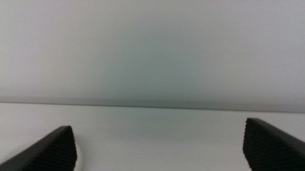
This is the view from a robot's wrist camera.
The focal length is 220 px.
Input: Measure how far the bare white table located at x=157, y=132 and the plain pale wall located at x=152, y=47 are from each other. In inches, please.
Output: About 9.2 inches.
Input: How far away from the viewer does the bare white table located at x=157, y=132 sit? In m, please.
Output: About 0.572 meters.
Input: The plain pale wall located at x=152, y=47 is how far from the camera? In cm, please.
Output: About 60.0 centimeters.
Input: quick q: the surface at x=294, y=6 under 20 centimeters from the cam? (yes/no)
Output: No.
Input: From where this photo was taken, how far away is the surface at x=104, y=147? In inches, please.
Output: About 20.9 inches.
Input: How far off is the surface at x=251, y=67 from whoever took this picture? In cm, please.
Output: About 63.1 centimeters.
